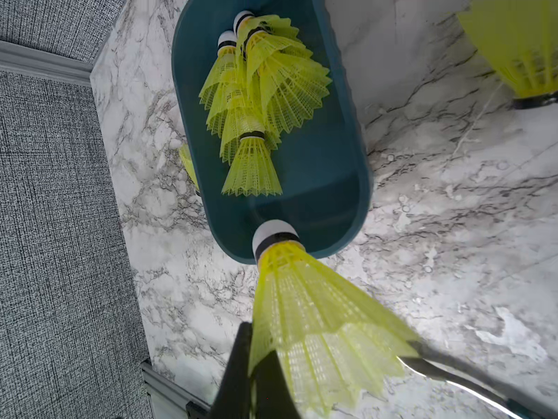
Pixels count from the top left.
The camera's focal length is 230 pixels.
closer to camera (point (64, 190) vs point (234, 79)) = Point (234, 79)
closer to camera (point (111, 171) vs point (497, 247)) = Point (497, 247)
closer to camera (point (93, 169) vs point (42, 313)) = Point (42, 313)
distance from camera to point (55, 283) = 0.478 meters
